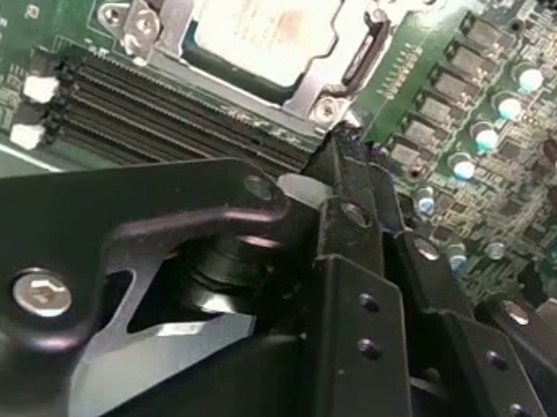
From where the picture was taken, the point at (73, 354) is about 6.9 centimeters away.
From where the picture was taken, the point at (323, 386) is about 7.2 centimeters away.
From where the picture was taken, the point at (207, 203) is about 10.0 centimeters away.
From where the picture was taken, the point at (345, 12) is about 21.1 centimeters away.
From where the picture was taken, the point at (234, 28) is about 21.6 centimeters away.
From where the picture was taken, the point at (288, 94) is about 23.0 centimeters away.
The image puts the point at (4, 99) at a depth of 24.5 centimeters.
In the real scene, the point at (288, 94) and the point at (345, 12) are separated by 3.6 centimeters, point to point.
